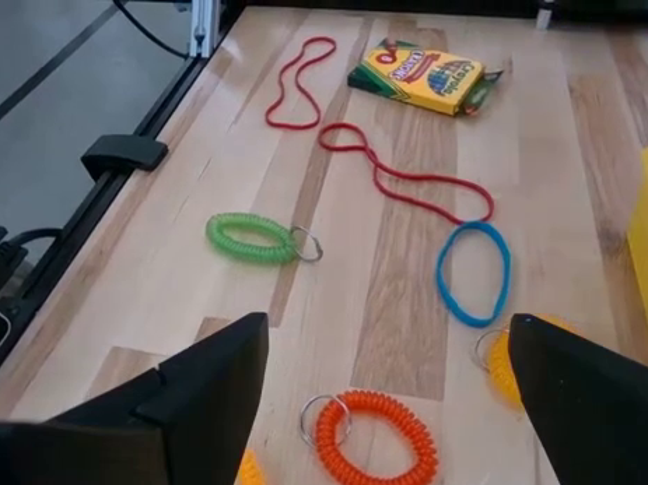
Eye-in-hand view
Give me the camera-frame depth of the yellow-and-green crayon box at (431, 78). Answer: Roughly 368 mm.
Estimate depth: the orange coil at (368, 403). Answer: Roughly 216 mm.
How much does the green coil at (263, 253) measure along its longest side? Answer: Roughly 59 mm.
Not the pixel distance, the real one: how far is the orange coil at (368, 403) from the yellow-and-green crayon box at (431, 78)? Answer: Roughly 268 mm.
